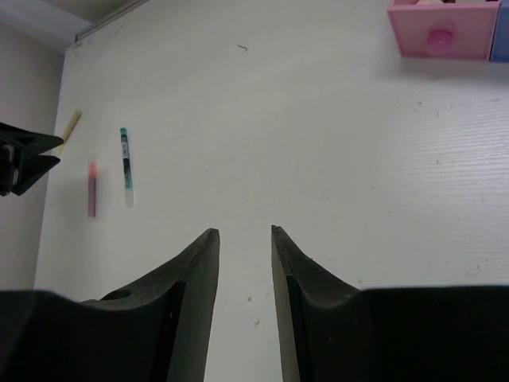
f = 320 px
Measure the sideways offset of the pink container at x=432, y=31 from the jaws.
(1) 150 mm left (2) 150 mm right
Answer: 2
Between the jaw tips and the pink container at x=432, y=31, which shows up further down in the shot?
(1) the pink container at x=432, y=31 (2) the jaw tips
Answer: 2
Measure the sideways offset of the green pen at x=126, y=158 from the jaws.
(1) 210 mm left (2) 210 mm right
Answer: 1
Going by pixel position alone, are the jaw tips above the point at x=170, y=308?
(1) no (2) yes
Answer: 2
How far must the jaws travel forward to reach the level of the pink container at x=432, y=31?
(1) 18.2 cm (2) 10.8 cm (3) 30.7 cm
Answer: 1
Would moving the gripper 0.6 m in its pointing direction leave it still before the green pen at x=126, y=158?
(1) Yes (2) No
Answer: 2
